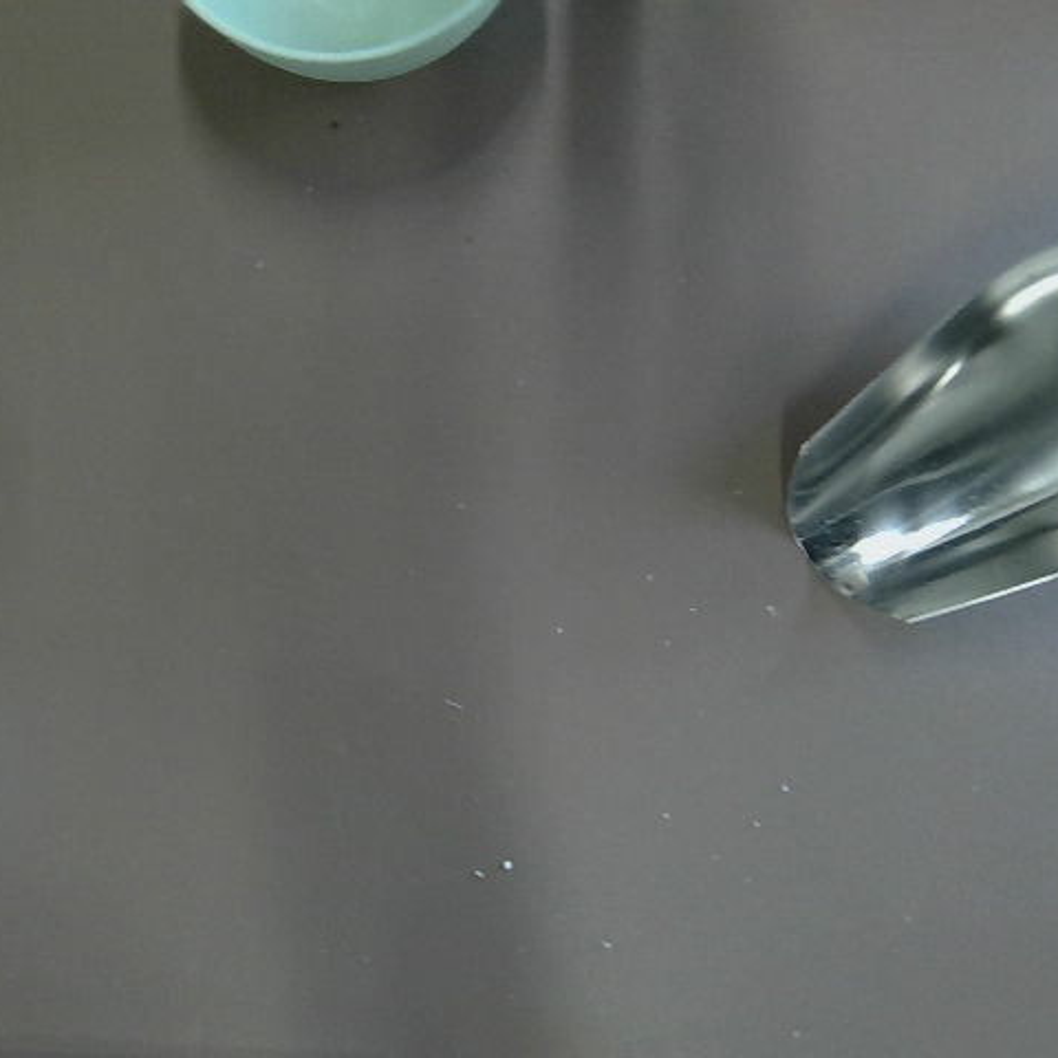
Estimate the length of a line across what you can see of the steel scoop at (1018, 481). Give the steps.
Physical size ≈ 9.4 cm
Edges: (961, 309), (1051, 579)
Size in pixels = sqrt((1051 - 961)^2 + (579 - 309)^2) = 285 px
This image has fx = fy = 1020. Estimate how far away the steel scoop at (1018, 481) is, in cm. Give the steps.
Depth = focal length * physical size / size in pixels = 1020 * 9.4 / 285 = 33.6 cm
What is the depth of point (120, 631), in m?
0.379
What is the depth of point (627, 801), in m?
0.365
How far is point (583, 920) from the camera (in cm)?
36.6
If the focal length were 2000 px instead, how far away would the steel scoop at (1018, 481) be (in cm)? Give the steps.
Depth = focal length * physical size / size in pixels = 2000 * 9.4 / 285 = 66.0 cm
